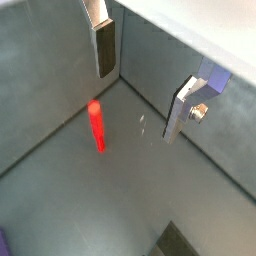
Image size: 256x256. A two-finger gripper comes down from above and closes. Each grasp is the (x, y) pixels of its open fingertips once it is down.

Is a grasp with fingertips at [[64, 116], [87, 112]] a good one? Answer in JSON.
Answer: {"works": false, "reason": "misses"}

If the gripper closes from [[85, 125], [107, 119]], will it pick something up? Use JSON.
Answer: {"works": true}

